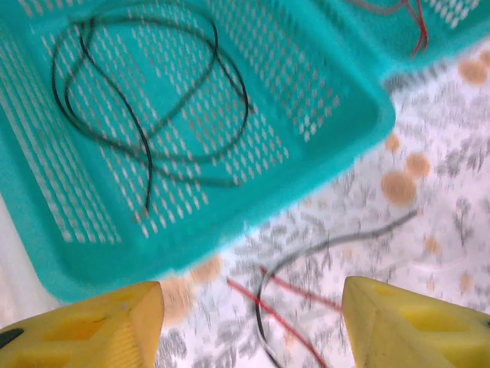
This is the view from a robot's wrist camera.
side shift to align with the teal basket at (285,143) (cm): right 3.7
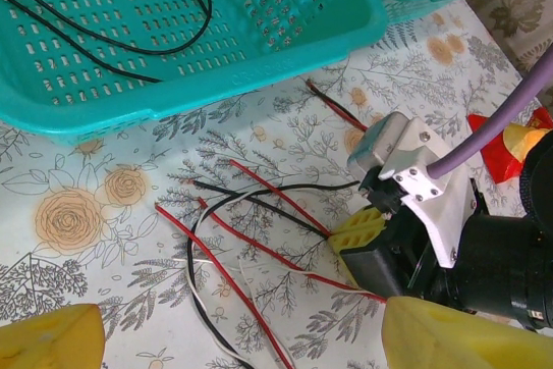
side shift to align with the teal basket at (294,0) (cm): right 4.5
